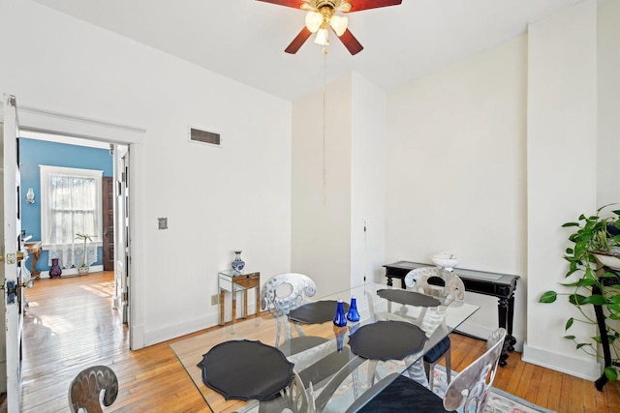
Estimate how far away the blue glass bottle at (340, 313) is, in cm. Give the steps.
Edge pixels: (340, 300), (340, 327)
Real size ≈ 17.2 cm
Apparent size = 327 - 300 = 27 px
Focal length ≈ 270 px
Distance from the camera = focal length × real size / apparent size = 270 × 17.2 / 27 = 172.0 cm
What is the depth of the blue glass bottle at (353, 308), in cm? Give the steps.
Edge pixels: (351, 297), (357, 322)
Real size ≈ 16.4 cm
Apparent size = √((357 - 351)² + (322 - 297)²) = 26 px
Distance from the camera = focal length × real size / apparent size = 270 × 16.4 / 26 = 170.3 cm
